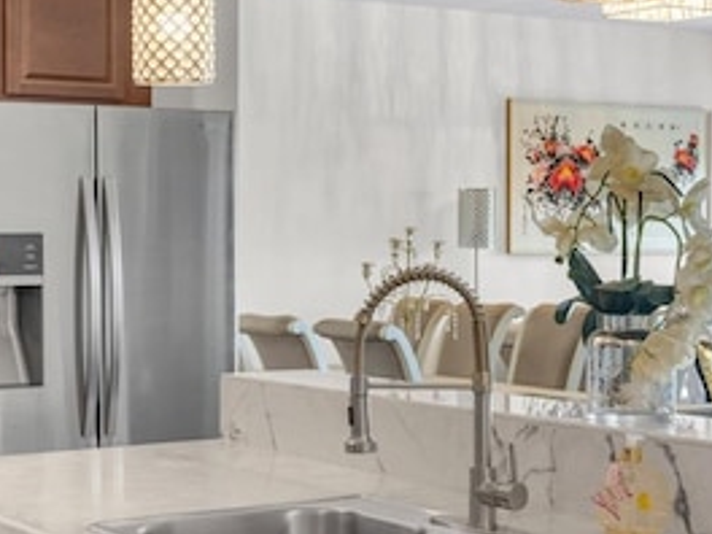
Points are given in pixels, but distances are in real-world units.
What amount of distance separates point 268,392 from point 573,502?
0.98 meters

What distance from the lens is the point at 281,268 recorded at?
25.8 ft

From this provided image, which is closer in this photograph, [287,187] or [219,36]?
[219,36]

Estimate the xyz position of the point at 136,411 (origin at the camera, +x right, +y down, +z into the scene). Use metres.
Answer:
(-0.62, 0.41, 4.60)

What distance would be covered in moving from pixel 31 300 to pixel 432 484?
1.96 metres

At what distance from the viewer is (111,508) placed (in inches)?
105

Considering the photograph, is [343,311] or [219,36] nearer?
[219,36]

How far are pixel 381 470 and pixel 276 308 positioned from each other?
4893 millimetres

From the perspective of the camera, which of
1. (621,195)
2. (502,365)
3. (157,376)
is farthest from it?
(502,365)

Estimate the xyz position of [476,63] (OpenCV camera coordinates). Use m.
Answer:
(0.63, -1.08, 8.50)

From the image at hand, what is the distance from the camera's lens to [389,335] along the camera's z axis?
5.48m

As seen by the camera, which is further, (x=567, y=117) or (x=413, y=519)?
(x=567, y=117)

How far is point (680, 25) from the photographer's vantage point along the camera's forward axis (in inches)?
359

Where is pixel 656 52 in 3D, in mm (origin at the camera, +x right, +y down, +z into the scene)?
(1711, -1220, 9126)

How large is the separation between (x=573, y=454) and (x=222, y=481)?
0.74m

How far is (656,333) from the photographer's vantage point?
2.32m

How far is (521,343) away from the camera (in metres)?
6.43

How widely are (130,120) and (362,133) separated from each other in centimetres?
359

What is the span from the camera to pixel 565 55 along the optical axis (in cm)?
878

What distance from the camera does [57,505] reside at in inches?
107

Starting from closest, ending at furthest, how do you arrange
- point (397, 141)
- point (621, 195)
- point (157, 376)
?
1. point (621, 195)
2. point (157, 376)
3. point (397, 141)

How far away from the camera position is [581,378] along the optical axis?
6.12 m

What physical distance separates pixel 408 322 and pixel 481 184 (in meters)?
1.23
